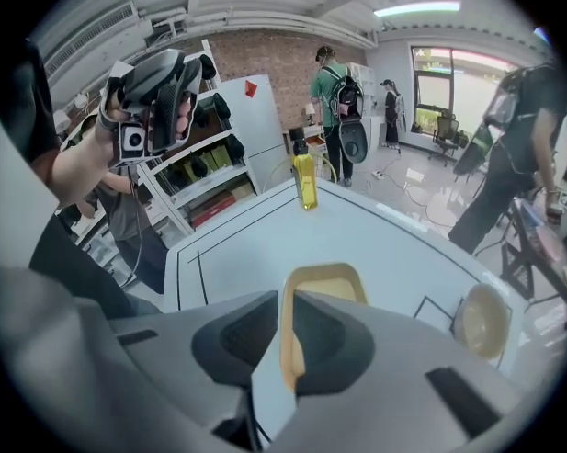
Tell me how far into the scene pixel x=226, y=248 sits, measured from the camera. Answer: 34.2 centimetres
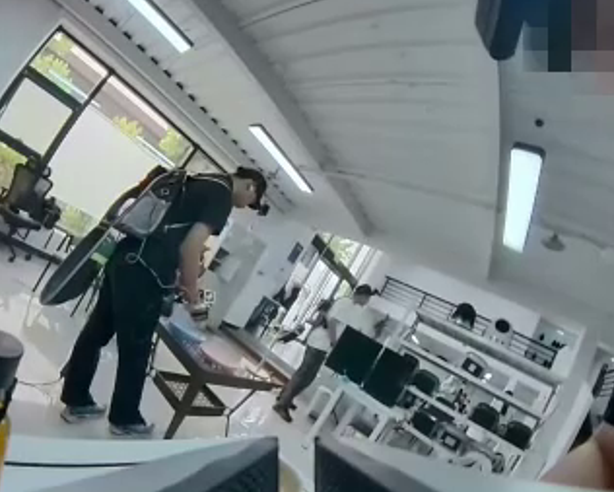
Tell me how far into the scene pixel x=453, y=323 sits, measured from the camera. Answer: 317.8 centimetres
